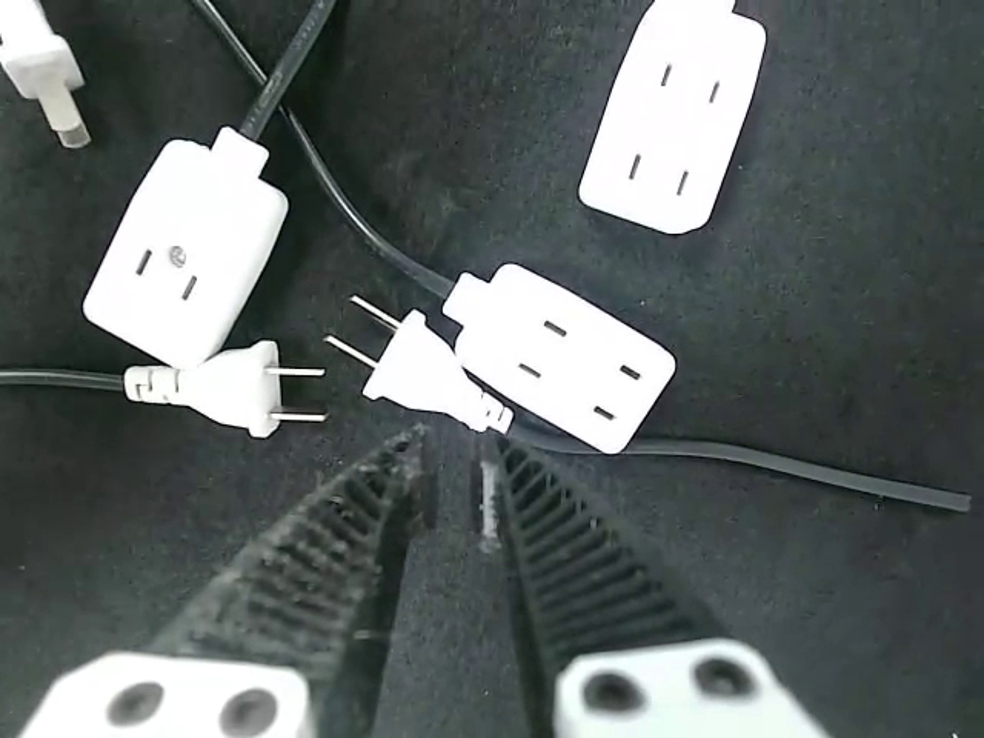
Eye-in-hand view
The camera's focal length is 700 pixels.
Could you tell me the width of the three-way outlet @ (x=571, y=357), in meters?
The three-way outlet @ (x=571, y=357): about 0.030 meters.
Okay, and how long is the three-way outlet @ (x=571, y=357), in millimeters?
About 56 millimeters.
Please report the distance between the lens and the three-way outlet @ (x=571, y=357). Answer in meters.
Approximately 0.169 meters.
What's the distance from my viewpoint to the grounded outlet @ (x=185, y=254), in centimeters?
About 16.5 centimeters from the camera.
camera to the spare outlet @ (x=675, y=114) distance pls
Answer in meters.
It's roughly 0.160 meters from the lens.
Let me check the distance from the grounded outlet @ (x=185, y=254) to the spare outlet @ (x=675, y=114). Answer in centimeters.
About 11.8 centimeters apart.
